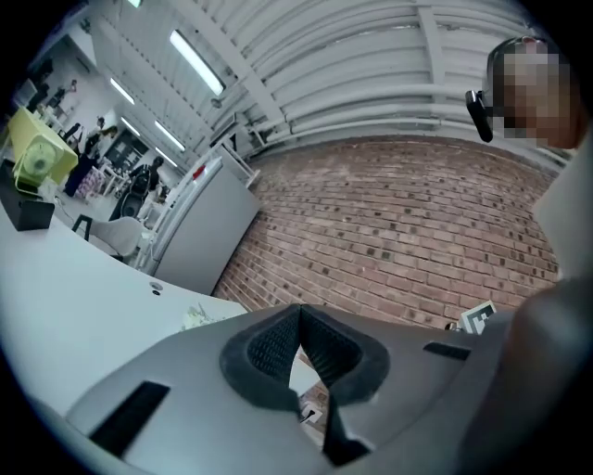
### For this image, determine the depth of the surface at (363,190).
Its depth is about 895 millimeters.

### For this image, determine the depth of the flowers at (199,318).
Its depth is about 296 millimeters.

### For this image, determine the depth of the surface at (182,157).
Its depth is about 3297 millimeters.

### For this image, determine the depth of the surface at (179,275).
Its depth is about 801 millimeters.

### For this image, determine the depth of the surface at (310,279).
Its depth is about 777 millimeters.

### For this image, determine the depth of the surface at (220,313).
Its depth is about 523 millimeters.

